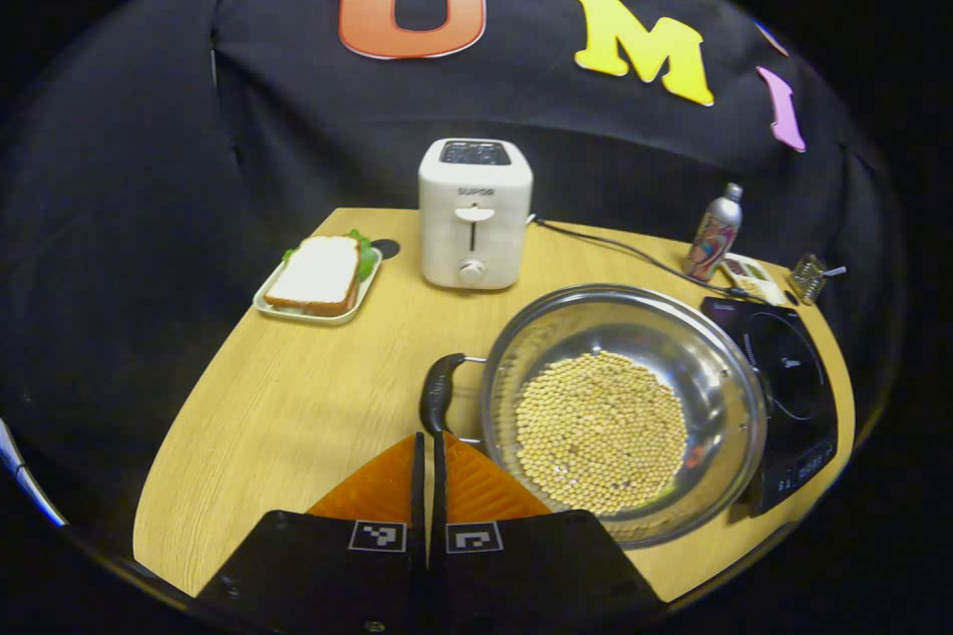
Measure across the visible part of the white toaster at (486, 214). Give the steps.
Real span ≈ 11.3 cm
Endpoints: (420, 214), (528, 214)
Span in pixels = 528 - 420 = 108 px
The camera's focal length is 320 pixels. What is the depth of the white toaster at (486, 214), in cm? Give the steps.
Distance = focal length · real span / span in pixels = 320 · 11.3 / 108 = 33.5 cm
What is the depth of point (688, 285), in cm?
40.0
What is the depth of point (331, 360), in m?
0.304
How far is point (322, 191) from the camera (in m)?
0.620
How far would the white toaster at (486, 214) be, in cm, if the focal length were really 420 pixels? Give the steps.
Distance = focal length · real span / span in pixels = 420 · 11.3 / 108 = 43.9 cm
